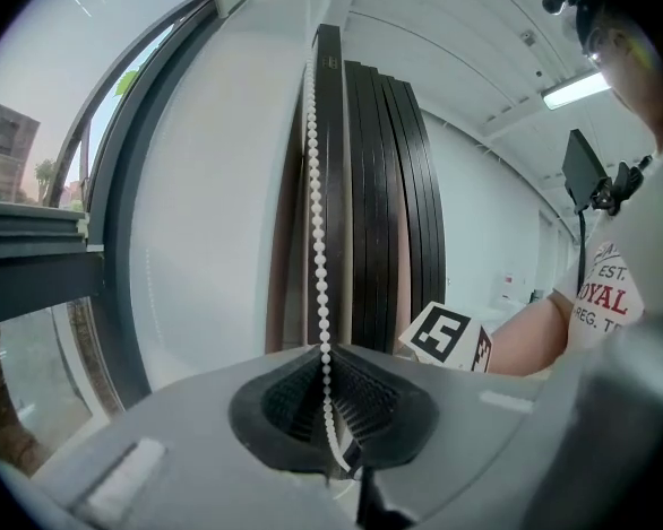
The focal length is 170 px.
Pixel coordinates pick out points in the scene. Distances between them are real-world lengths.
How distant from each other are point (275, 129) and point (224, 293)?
0.270 meters

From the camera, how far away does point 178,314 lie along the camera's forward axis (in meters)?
0.216

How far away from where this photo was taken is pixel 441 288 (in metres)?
0.468

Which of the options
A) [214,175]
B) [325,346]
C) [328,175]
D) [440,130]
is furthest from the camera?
[440,130]

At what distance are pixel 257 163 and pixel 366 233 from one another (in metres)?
0.276

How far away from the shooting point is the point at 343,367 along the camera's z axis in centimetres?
8.9

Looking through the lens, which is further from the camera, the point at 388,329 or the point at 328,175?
the point at 388,329

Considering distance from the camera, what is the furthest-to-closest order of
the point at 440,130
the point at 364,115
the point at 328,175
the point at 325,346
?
the point at 440,130 → the point at 364,115 → the point at 328,175 → the point at 325,346

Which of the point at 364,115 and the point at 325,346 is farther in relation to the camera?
the point at 364,115

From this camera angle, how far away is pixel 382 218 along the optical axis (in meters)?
0.407

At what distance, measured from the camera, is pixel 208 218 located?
8.43 inches

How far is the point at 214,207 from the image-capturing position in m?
0.214

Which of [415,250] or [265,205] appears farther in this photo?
[415,250]

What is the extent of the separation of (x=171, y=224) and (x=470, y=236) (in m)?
2.129

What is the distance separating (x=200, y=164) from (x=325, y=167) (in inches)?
8.24

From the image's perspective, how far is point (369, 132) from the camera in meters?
0.380

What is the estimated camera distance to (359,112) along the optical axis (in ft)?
1.214

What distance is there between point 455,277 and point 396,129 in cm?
155.4

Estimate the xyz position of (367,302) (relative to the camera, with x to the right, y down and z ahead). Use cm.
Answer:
(9.1, 9.4, 42.4)

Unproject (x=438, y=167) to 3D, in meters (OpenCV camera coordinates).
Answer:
(1.048, -0.939, 1.386)

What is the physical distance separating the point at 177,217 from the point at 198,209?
0.042 meters

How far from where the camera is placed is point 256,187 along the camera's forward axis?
22.3 cm

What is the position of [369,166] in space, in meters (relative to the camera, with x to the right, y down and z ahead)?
(0.096, -0.244, 0.386)
